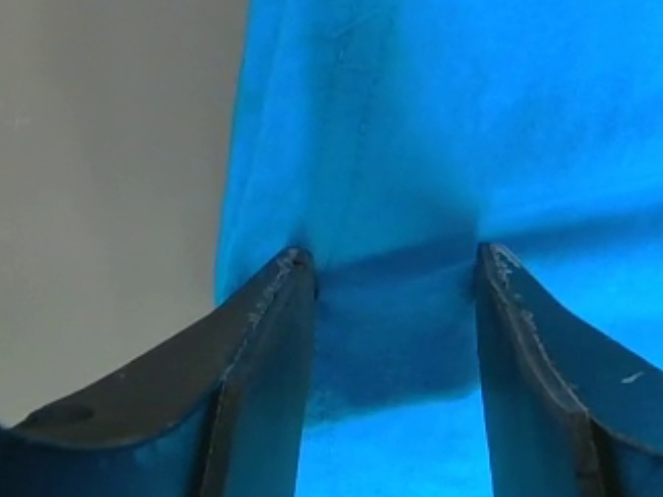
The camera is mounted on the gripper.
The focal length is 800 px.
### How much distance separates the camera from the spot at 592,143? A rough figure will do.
Approx. 15 cm

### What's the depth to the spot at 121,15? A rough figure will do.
Approx. 14 cm

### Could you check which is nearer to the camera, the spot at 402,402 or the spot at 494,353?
The spot at 494,353

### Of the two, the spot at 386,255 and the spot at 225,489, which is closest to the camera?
The spot at 225,489

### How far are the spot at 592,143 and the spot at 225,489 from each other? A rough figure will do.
Approx. 10 cm

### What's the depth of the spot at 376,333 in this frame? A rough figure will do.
Approx. 16 cm

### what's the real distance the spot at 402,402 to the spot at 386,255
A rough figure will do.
Approx. 3 cm

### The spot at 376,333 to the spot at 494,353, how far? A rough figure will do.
Approx. 5 cm

